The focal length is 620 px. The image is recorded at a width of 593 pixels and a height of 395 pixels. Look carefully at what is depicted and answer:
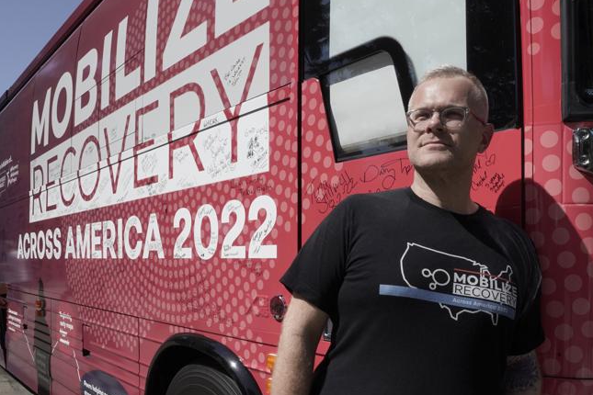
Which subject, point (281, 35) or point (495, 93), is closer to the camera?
point (495, 93)

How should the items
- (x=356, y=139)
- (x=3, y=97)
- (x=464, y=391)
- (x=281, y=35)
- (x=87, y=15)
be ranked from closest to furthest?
(x=464, y=391) < (x=356, y=139) < (x=281, y=35) < (x=87, y=15) < (x=3, y=97)

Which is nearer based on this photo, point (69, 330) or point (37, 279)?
point (69, 330)

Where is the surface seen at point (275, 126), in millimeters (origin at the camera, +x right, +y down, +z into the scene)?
(-79, -268, 2382)

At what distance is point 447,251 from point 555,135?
1.35ft

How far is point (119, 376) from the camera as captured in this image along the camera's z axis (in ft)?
11.7

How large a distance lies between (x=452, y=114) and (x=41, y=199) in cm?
447

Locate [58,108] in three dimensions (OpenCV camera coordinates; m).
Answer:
(-1.82, -0.67, 4.86)

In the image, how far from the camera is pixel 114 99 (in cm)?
379

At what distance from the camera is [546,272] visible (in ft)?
5.06

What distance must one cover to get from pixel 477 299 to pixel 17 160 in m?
5.64

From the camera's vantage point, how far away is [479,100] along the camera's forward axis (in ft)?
5.16

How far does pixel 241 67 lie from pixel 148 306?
4.50 feet

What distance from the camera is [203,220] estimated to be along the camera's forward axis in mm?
2775

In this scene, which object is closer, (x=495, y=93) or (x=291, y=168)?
(x=495, y=93)

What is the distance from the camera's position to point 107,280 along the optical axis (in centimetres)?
378

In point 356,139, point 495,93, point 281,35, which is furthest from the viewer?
point 281,35

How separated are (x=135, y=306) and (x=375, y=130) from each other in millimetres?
1975

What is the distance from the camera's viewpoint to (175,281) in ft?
9.77

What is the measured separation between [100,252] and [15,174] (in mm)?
2819

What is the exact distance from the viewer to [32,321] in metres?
5.52

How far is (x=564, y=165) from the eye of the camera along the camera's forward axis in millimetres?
1532

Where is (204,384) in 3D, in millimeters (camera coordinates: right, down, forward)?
(-395, 804, 2640)
